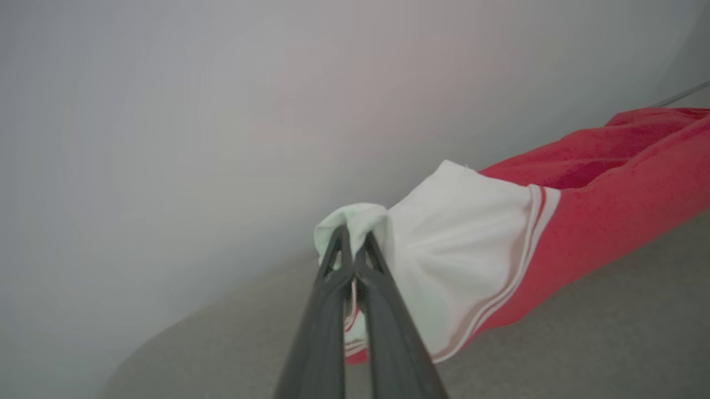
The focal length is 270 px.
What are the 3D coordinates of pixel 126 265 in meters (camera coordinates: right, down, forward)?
(-0.324, 0.108, 0.384)

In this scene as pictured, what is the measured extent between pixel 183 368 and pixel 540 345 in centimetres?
33.9

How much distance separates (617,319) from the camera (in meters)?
0.210

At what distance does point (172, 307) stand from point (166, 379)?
0.208 m

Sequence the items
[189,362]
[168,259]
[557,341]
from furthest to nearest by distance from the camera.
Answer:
[168,259], [189,362], [557,341]

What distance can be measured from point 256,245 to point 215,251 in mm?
60

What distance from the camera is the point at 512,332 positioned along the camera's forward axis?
0.224 meters

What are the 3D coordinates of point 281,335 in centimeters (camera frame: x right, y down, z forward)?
(-7.1, 14.7, 27.4)

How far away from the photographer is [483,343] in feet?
0.731

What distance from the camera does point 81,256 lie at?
359mm

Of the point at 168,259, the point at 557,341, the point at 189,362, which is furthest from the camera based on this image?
the point at 168,259

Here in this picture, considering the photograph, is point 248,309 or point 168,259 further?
point 168,259

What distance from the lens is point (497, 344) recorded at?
220mm

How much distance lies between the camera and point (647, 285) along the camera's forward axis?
0.728 ft

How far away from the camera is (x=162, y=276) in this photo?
41.0 centimetres

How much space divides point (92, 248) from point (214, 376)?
0.848 ft

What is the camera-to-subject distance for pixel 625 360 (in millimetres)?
189

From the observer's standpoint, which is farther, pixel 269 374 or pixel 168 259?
pixel 168 259

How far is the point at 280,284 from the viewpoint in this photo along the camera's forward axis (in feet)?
1.143

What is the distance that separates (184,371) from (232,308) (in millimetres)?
73

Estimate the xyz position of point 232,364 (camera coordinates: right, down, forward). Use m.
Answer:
(-0.119, 0.173, 0.266)

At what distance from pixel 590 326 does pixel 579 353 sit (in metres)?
0.026

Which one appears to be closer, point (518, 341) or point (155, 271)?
point (518, 341)
